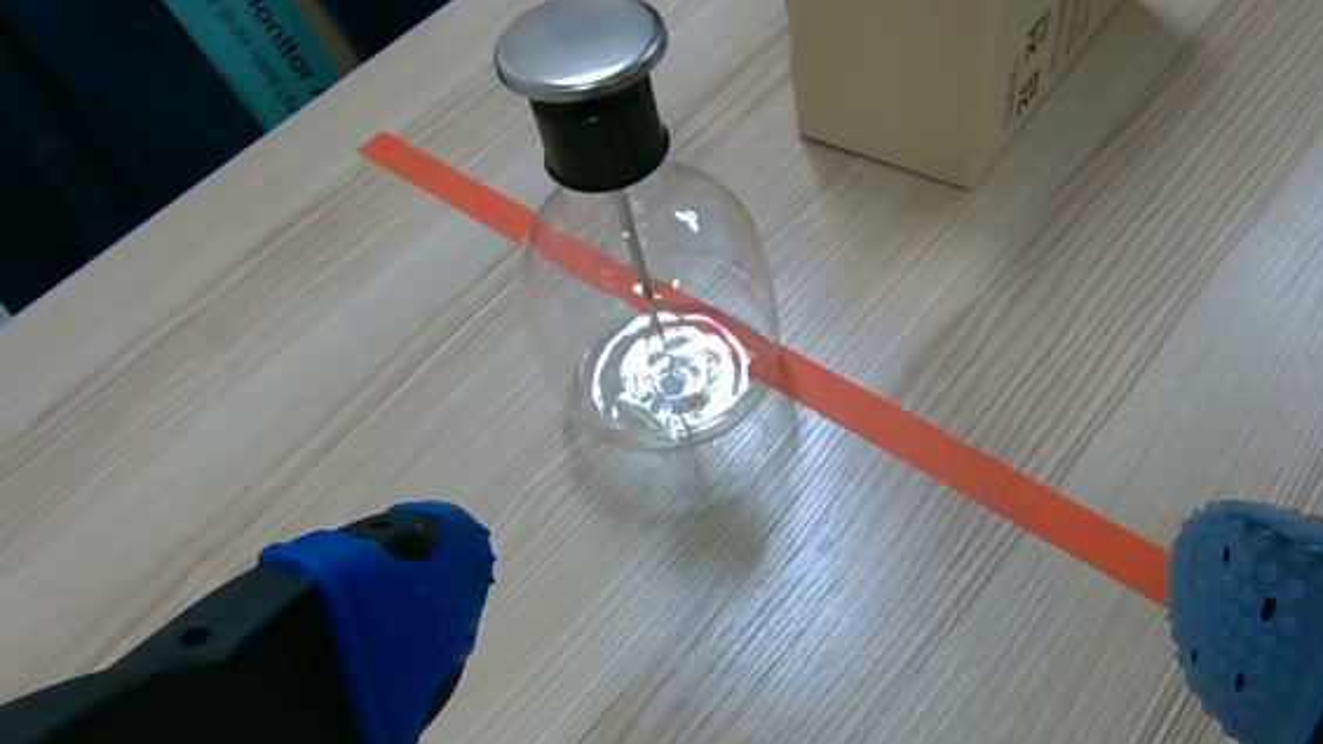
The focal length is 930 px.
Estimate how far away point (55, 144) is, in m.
0.510
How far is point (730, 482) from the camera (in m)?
0.360
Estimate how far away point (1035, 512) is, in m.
0.336
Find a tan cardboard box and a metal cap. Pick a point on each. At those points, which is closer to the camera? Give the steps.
Tan cardboard box: at (934, 29), depth: about 37.0 cm
Metal cap: at (587, 45), depth: about 25.7 cm
Compare the depths: 25.7 < 37.0
Closer: metal cap
